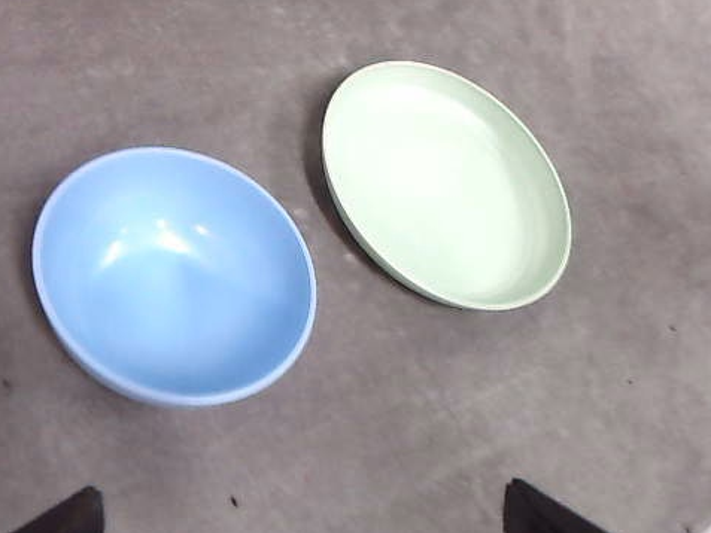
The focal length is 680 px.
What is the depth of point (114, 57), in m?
0.426
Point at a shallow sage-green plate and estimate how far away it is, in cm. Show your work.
Location: (444, 183)
Endpoints: (340, 84), (548, 292)
Size in pixels = √((548 − 340)² + (292 − 84)²) = 294 px
Actual size ≈ 20.1 cm
Distance = focal length × actual size ÷ size in pixels = 680 × 20.1 ÷ 294 = 46.5 cm
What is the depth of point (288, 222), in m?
0.363
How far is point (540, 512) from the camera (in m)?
0.106
